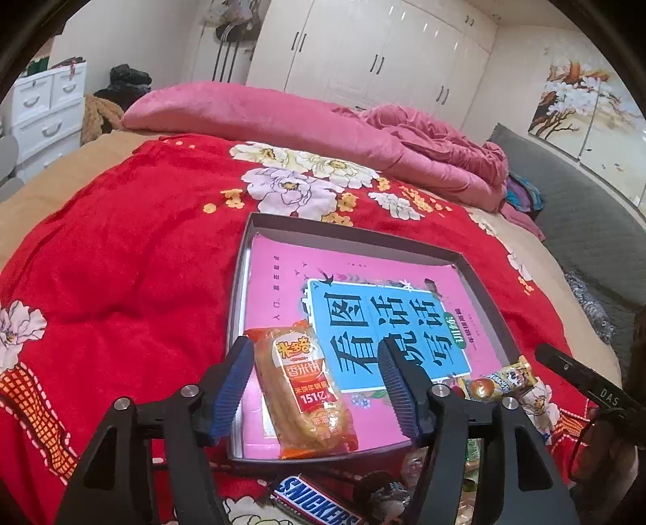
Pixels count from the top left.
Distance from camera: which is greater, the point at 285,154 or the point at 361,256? The point at 285,154 is the farther one.
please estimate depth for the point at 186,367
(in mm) Approximately 146 mm.
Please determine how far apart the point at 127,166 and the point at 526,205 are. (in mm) Close to 1760 mm.
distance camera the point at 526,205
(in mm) Maybe 1066 mm.
